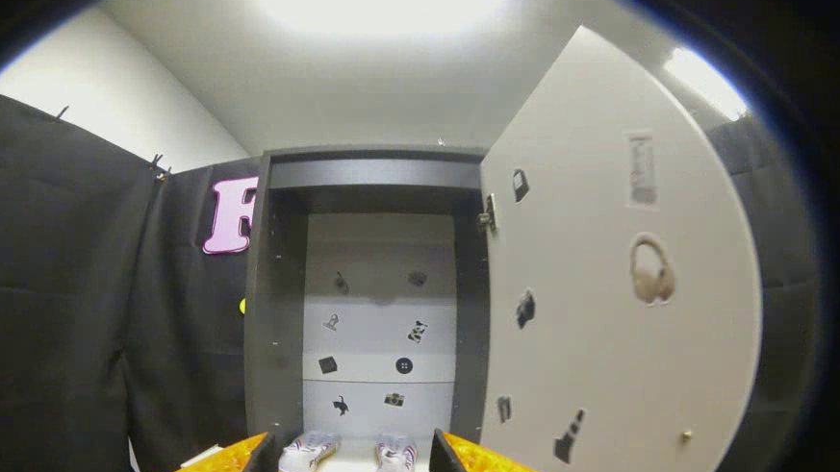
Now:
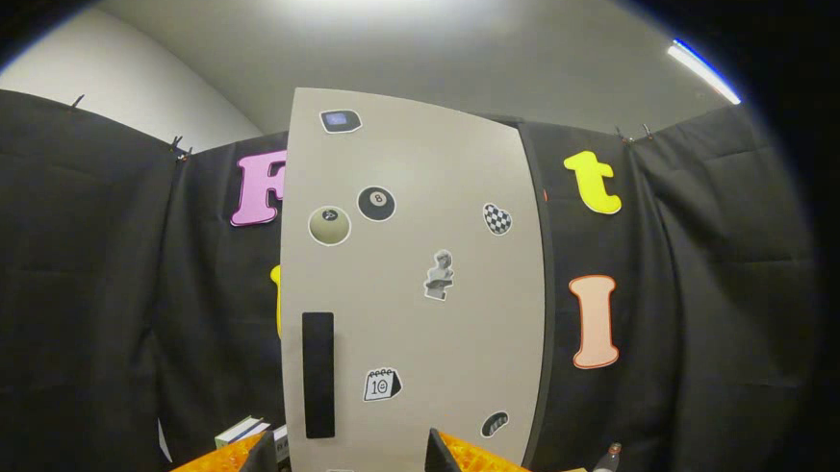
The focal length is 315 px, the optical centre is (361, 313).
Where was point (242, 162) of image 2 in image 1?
[218, 187]
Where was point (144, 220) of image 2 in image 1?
[118, 247]
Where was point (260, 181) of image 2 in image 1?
[234, 208]
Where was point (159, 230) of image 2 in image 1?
[132, 259]
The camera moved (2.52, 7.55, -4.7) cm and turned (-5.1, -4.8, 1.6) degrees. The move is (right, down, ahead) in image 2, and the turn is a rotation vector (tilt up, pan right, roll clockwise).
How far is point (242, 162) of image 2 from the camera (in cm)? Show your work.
Match in image 1: (218, 187)
Lens distortion: too large to triangulate
Depth: about 84.3 cm
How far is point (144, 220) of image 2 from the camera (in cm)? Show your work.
Match in image 1: (118, 247)
Lens distortion: too large to triangulate
Depth: about 84.5 cm
